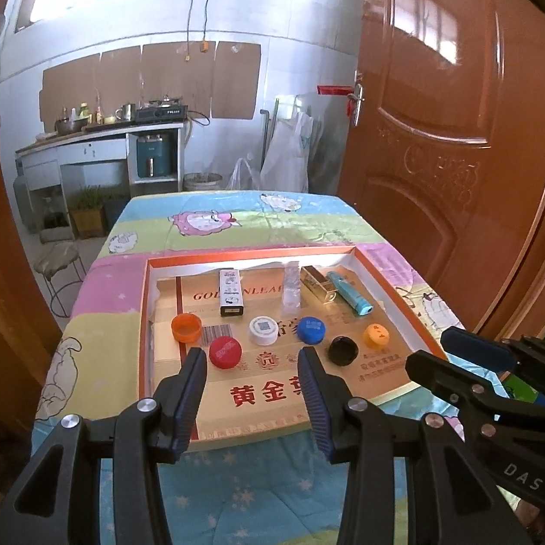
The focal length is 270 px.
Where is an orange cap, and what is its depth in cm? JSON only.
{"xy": [186, 327], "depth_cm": 25.1}
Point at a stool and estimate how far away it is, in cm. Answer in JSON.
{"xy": [56, 257], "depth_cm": 97.2}
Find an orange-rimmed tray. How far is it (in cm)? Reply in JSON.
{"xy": [250, 401], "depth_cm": 21.4}
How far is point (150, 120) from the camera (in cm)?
122.9
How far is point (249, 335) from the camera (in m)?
0.259
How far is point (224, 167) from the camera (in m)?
1.920
